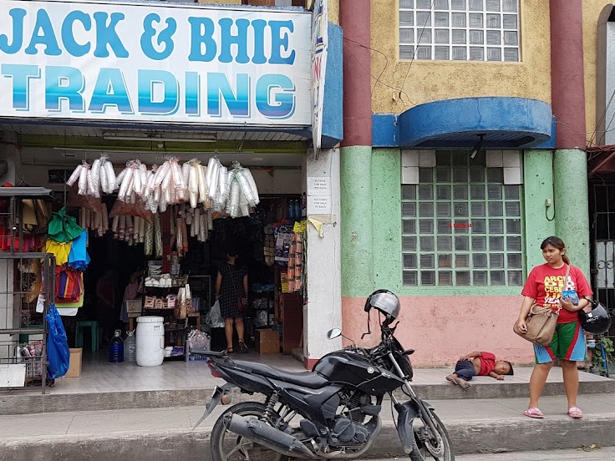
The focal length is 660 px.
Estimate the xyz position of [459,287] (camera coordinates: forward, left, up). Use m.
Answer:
(9.54, -2.12, -0.81)

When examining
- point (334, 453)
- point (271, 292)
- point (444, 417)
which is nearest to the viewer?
point (334, 453)

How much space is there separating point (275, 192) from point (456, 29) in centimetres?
356

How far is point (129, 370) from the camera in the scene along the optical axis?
9.15 m

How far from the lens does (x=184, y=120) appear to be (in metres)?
8.16

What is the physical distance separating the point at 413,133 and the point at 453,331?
9.19 feet

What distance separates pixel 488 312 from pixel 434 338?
865 millimetres

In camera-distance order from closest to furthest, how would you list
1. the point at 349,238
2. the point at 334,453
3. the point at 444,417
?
the point at 334,453
the point at 444,417
the point at 349,238

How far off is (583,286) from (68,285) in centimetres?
626

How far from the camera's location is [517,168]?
9764mm

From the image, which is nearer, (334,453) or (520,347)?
(334,453)

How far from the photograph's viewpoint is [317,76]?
8.10m

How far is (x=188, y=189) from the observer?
28.0 ft

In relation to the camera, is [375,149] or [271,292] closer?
[375,149]

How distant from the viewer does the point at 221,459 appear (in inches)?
213

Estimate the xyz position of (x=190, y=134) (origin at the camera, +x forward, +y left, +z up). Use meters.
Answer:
(8.87, 1.59, 1.29)

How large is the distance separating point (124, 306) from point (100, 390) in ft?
8.98

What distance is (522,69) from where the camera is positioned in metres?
9.85

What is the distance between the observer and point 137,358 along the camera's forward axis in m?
9.55

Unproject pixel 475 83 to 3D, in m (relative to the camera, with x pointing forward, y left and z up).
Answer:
(9.66, -2.37, 2.08)

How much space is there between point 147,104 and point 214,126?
871 millimetres

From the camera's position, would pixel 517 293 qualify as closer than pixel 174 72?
No

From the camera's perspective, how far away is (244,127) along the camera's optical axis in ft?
27.5
